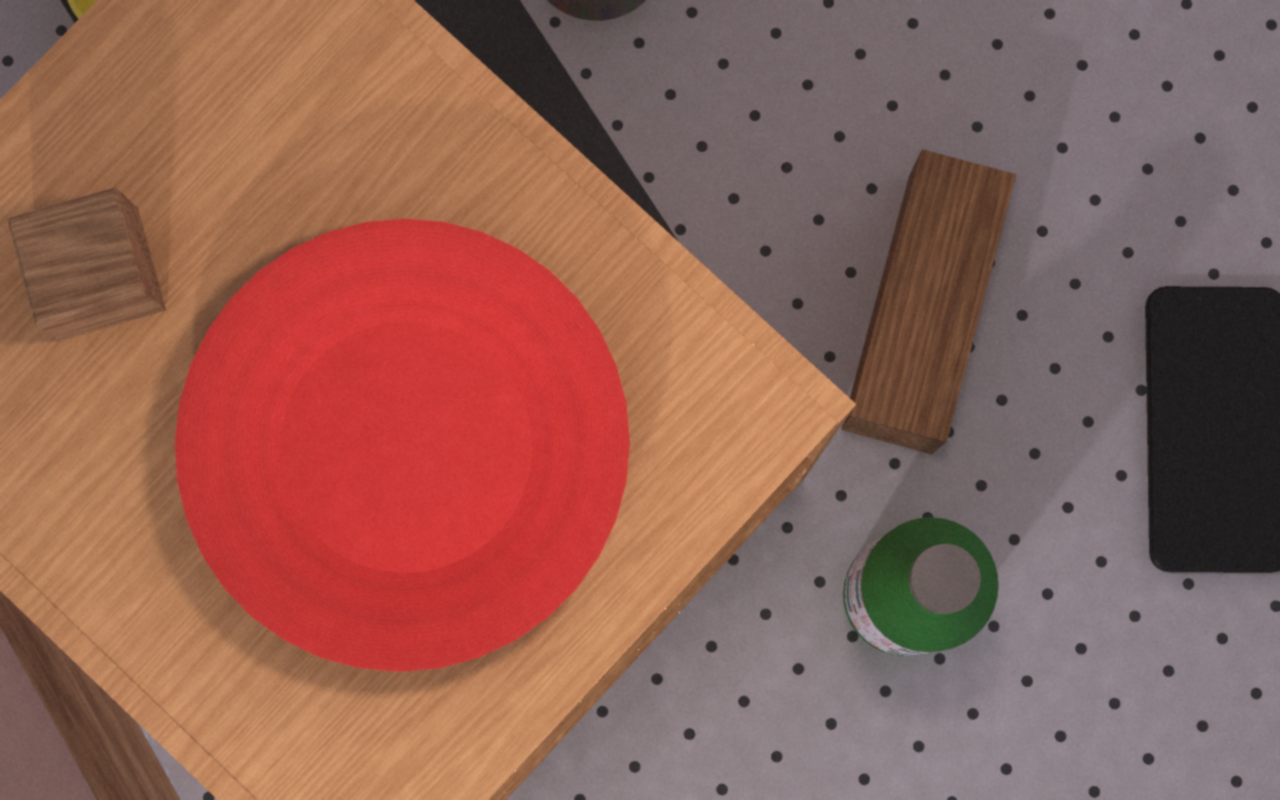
The z-distance from the camera to the bottle at (921, 588) is 104.5 centimeters.
The distance from the camera to the block at (929, 302) is 117.9 centimeters.
From where the picture was taken, the plate at (402, 445) is about 90.6 centimeters away.
